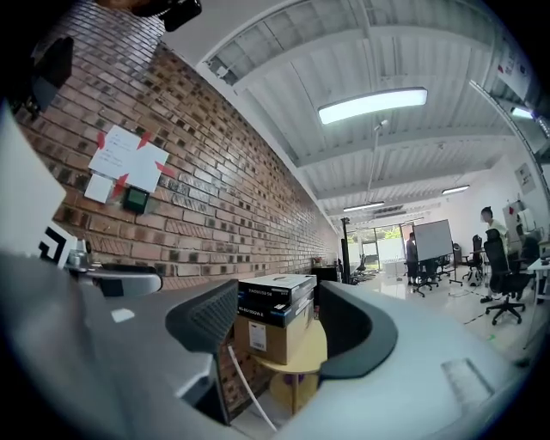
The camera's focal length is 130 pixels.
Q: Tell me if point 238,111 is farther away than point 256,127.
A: No.
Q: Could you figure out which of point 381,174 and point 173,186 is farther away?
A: point 381,174
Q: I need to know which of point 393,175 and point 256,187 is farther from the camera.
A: point 393,175
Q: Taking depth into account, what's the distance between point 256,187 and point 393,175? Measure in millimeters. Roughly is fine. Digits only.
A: 3255
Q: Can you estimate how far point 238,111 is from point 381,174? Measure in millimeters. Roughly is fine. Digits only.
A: 3103
